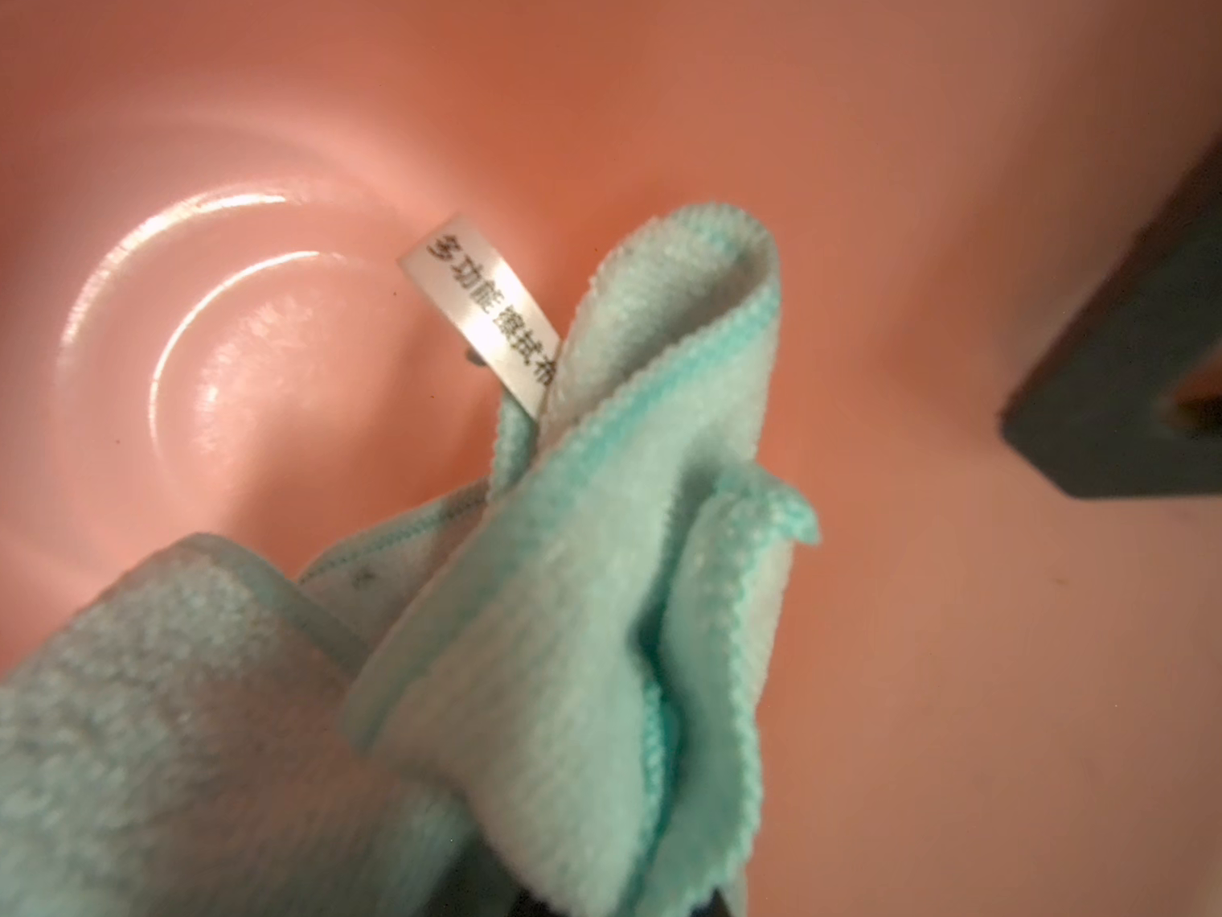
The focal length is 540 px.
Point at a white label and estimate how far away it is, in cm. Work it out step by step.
Location: (502, 326)
Opposite edges: (467, 339), (524, 288)
Size in pixels = √((524 − 467)² + (339 − 288)²) = 76 px
Real size ≈ 1.2 cm
Depth = focal length × real size ÷ size in pixels = 540 × 1.2 ÷ 76 = 8.5 cm
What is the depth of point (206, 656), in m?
0.076
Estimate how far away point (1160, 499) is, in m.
0.060
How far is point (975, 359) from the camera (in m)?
0.072
